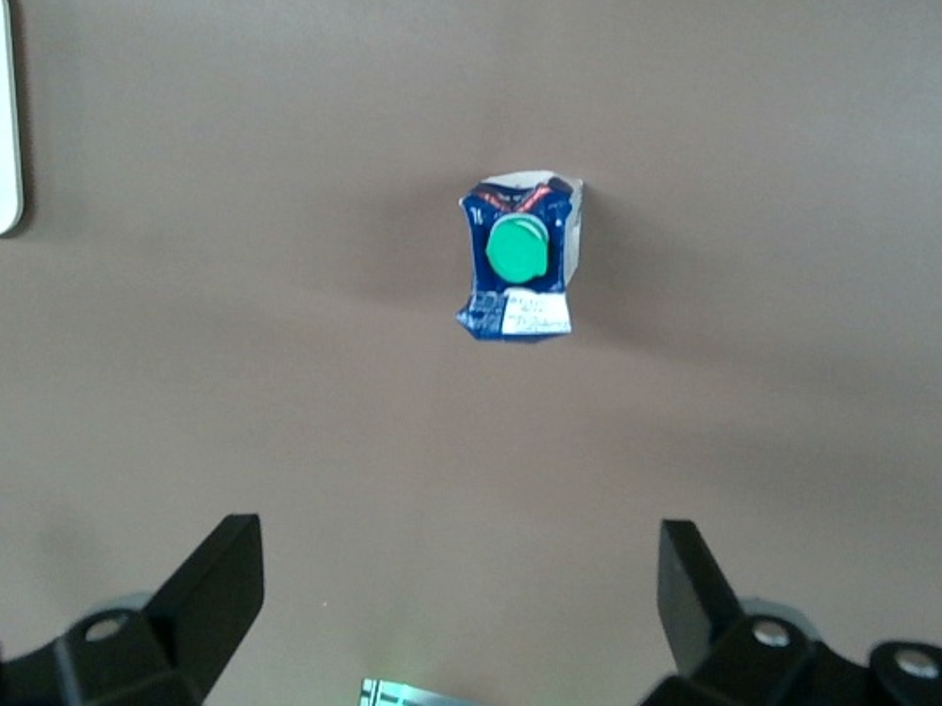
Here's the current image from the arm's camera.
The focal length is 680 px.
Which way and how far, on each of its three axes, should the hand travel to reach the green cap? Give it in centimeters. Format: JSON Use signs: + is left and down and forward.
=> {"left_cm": -1.5, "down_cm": -6.4, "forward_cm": 18.6}
